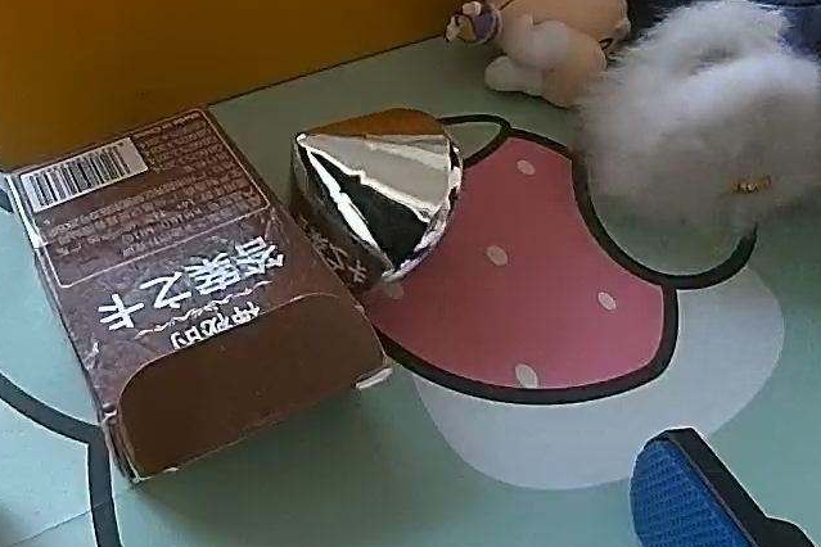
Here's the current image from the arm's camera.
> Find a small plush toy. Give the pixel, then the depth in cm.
[554, 8], 16.0 centimetres
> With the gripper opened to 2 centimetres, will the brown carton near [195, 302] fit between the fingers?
no
